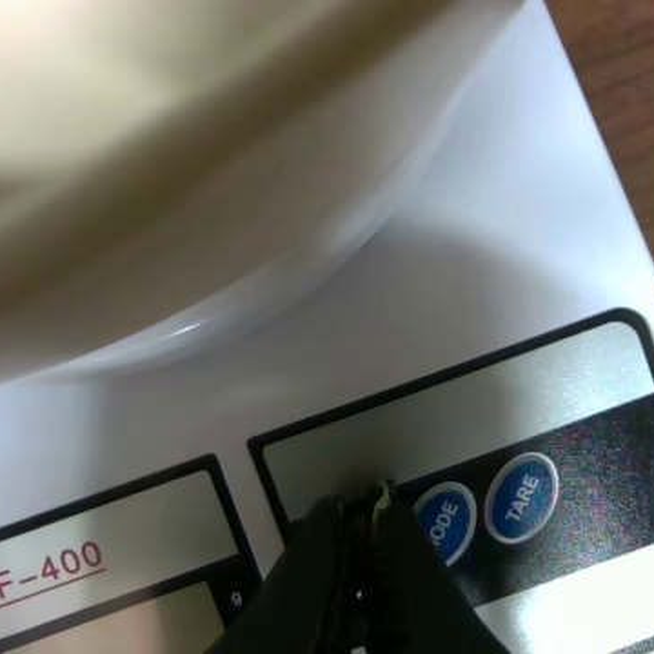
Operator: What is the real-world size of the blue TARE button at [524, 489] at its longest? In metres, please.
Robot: 0.016 metres.
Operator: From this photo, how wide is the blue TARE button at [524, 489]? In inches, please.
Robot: 0.4 inches.
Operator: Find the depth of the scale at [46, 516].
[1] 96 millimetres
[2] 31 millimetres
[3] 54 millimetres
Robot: 1
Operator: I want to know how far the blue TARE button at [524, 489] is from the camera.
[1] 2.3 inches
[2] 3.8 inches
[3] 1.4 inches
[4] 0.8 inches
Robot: 2
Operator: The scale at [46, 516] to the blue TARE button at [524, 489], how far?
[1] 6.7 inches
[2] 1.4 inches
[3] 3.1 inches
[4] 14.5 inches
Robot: 3
